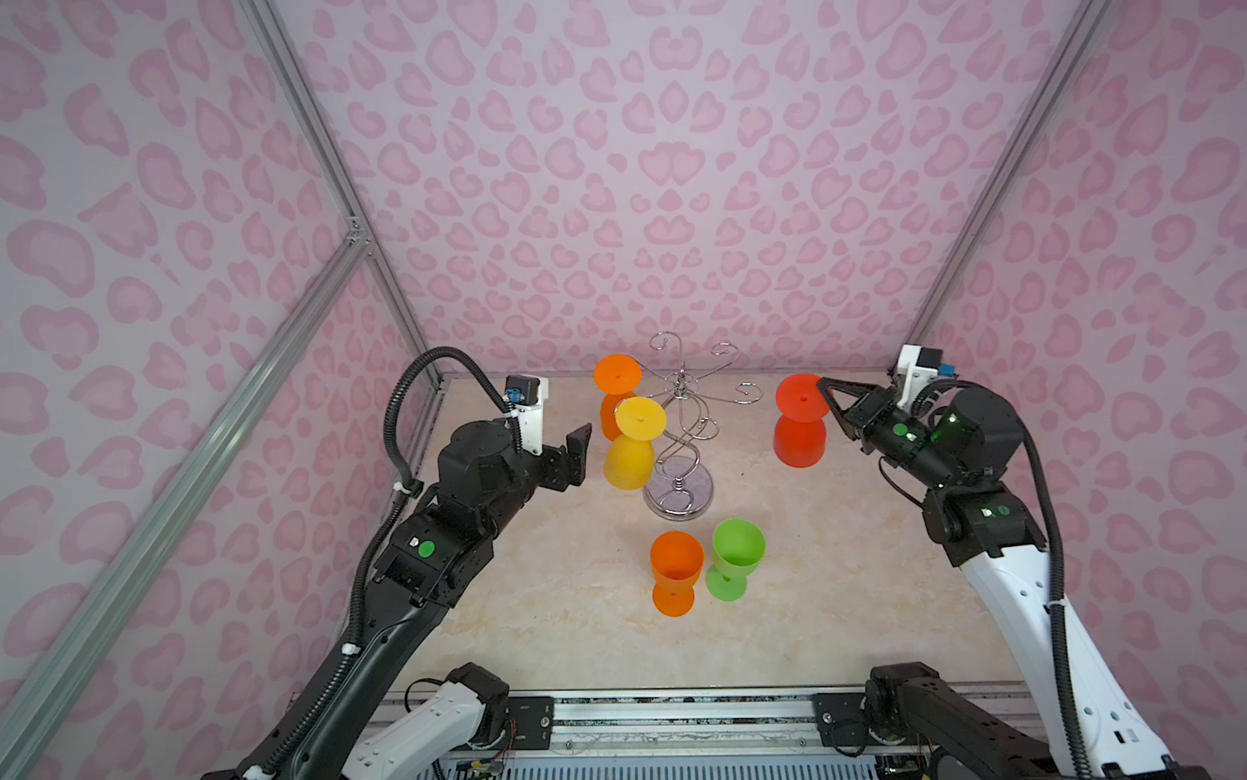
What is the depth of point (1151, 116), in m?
0.654
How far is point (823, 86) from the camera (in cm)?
79.6
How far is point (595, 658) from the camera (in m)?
0.810
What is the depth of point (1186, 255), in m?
0.620
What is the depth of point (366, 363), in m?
0.994
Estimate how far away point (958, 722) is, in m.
0.541
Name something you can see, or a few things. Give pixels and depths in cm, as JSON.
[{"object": "green plastic wine glass", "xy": [740, 545], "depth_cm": 82.4}, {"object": "aluminium base rail", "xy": [597, 736], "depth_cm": 73.9}, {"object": "chrome wire wine glass rack", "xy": [679, 485], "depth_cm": 99.5}]
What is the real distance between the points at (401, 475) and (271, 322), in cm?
46.3
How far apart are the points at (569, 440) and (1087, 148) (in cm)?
89.4
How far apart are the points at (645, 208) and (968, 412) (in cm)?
68.8
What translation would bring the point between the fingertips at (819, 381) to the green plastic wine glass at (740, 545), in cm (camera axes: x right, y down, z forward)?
-7.7, 26.7, 15.9
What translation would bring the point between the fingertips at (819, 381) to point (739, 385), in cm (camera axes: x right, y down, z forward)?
-9.4, 0.1, 7.8
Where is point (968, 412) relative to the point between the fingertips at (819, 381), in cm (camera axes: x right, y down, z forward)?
8.3, 4.3, -17.8
